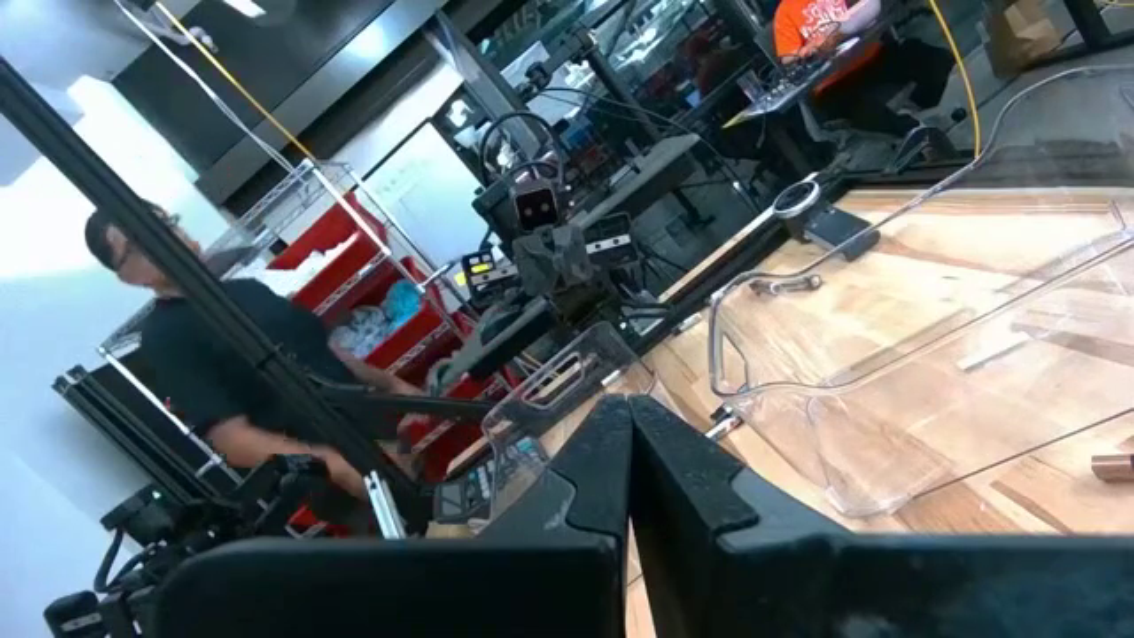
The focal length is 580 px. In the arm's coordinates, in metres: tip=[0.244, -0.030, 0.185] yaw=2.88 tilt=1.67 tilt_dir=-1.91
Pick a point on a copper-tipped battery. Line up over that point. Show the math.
Copper-tipped battery: pixel (1108, 461)
Going straight down, the gripper lands: below the picture
Offset right in the picture ≈ 0.130 m
Offset up in the picture ≈ 0.129 m
Picture right, in the arm's axes = (cos(yaw), sin(yaw)) = (cos(2.88), sin(2.88)) = (-0.966, 0.259)
Picture up, in the arm's axes = (-sin(yaw), cos(yaw)) = (-0.259, -0.966)
Move = offset right · picture right + offset up · picture up = 0.130 · (-0.966, 0.259) + 0.129 · (-0.259, -0.966) = (-0.159, -0.091) m
New position = tip + move = (0.244, -0.030) + (-0.159, -0.091) = (0.085, -0.121) m
Distance to move = √((-0.159)² + (-0.091)²) = 0.183 m
Lined up before the move (within 0.02 m)? 0.183 ≥ 0.02, so no
